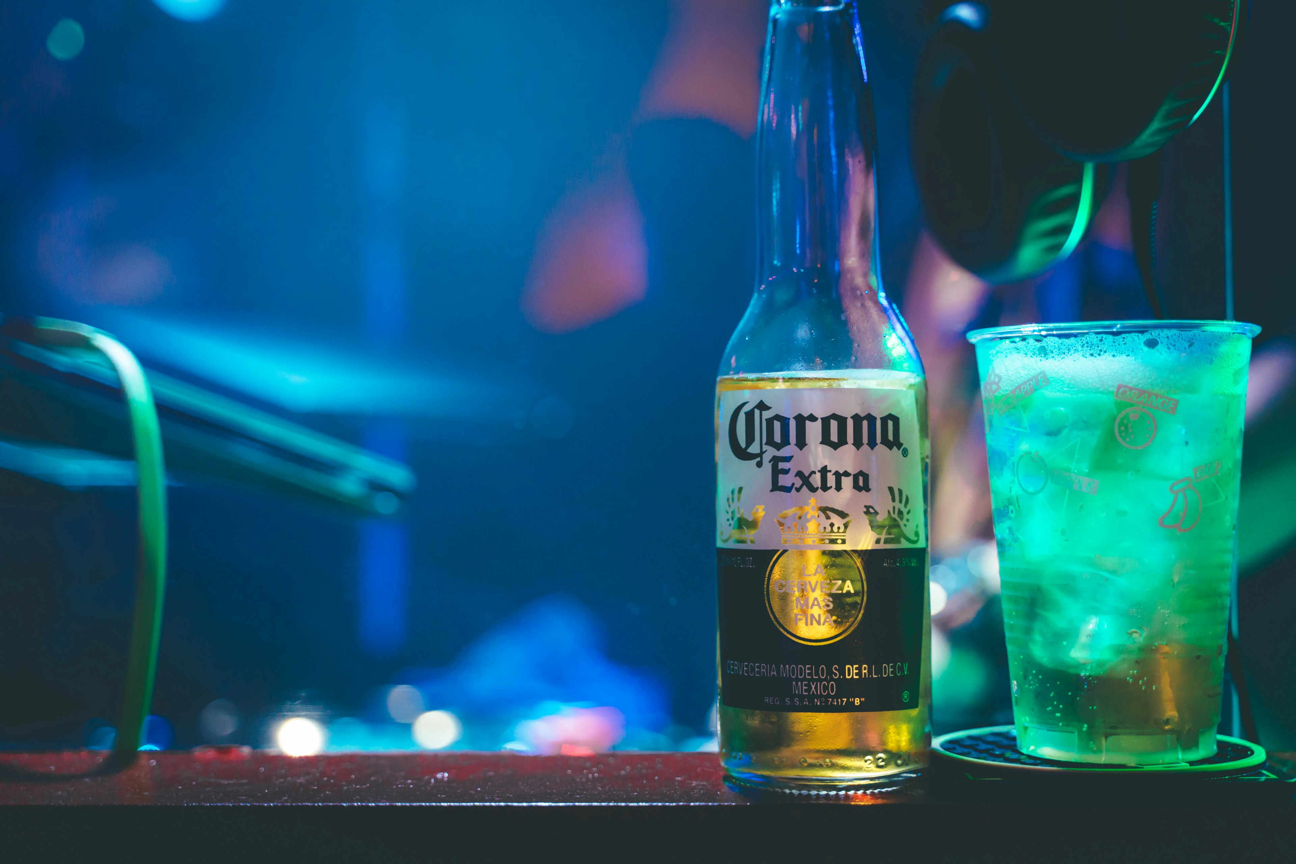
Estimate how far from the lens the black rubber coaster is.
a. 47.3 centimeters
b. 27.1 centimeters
a
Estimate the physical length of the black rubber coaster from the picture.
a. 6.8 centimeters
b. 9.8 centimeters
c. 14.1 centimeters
b
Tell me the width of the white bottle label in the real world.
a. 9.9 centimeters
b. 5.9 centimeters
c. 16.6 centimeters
b
